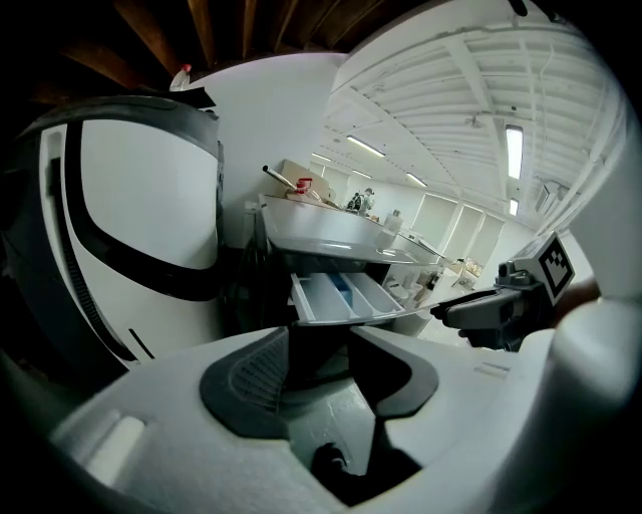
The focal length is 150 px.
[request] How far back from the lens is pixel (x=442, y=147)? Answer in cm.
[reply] Pixel (x=442, y=147) sits about 224.3cm away.
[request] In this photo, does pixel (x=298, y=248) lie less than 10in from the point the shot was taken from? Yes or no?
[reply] Yes
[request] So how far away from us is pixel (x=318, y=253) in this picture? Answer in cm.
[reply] 20.2cm, roughly.
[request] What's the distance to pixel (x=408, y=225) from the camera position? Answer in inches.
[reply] It's 236.1in away.
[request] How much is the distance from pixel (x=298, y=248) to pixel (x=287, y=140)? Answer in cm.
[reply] Around 160.6cm.
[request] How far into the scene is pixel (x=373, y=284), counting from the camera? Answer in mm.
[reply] The camera is 207mm from pixel (x=373, y=284).
